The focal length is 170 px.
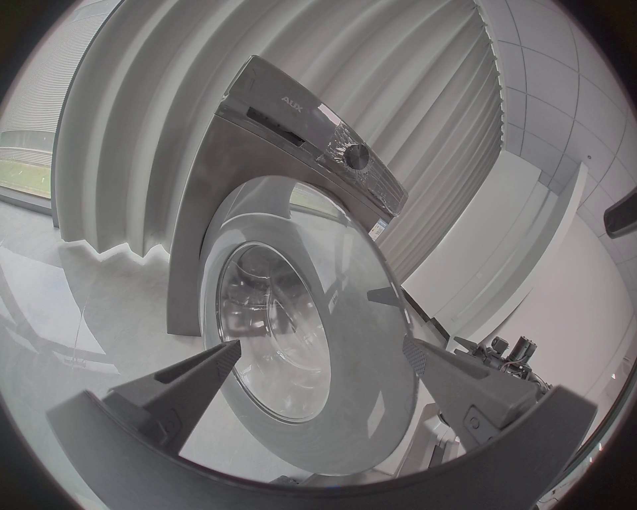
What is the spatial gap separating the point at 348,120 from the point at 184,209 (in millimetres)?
818

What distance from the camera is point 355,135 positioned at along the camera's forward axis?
13.19 inches

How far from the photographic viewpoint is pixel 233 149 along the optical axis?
0.848ft

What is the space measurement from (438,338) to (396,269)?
1.278m

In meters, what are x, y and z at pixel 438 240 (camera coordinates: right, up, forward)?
(1.723, 0.204, 2.174)

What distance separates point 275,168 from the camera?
0.315 metres

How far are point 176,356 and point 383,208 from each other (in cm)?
86.8

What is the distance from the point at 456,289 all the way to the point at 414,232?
1.367 meters

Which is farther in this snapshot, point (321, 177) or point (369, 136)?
point (369, 136)

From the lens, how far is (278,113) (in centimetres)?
24.1

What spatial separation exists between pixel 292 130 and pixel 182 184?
593 millimetres

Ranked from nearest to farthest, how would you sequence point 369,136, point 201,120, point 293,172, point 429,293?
point 293,172
point 201,120
point 369,136
point 429,293

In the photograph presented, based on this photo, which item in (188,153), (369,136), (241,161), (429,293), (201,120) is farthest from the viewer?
(429,293)

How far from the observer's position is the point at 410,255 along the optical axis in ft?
6.415

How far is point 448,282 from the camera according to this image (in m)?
2.182

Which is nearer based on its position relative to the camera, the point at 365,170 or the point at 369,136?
the point at 365,170

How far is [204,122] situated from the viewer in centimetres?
45.6

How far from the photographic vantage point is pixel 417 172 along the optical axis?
3.522 ft

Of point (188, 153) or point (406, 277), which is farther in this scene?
point (406, 277)

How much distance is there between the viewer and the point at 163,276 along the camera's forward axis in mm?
637

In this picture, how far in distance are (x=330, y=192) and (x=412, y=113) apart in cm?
91.6

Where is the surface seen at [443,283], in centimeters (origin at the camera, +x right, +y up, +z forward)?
(188.6, -42.6, 222.7)

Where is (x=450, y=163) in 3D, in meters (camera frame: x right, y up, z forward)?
(1.157, 0.801, 1.164)
